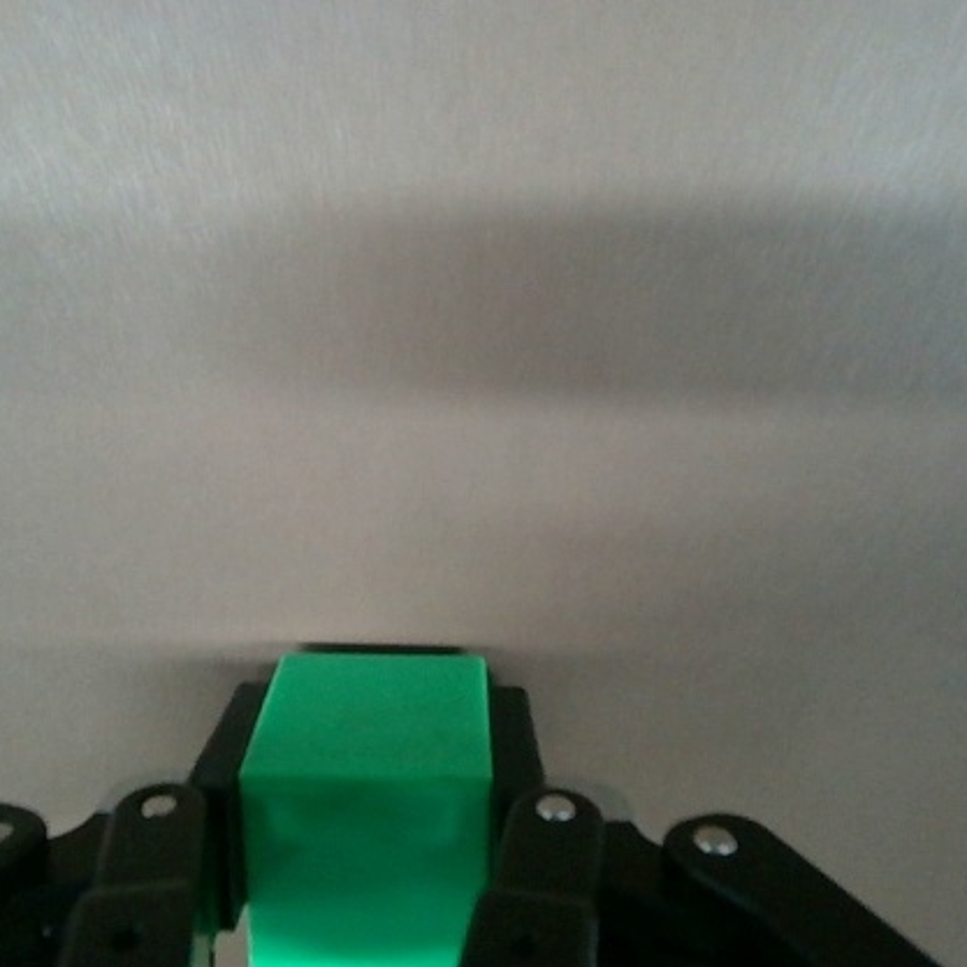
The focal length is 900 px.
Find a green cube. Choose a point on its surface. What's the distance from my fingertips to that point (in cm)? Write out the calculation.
Where the fingertips would meet: pixel (379, 776), depth ≈ 16.4 cm
Green cube: pixel (369, 812), depth ≈ 12.6 cm
Ahead = object depth − fingertip depth = 12.6 − 16.4 = -3.8 cm
Right of the fingertips ≈ 0.1 cm
Down from the fingertips ≈ -0.9 cm
Straight-line distance = √(ahead² + right² + down²) = √((-3.8)² + 0.1² + (-0.9)²) = 3.9 cm
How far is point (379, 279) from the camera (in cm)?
13.6
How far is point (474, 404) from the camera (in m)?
0.140
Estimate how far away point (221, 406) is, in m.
0.141
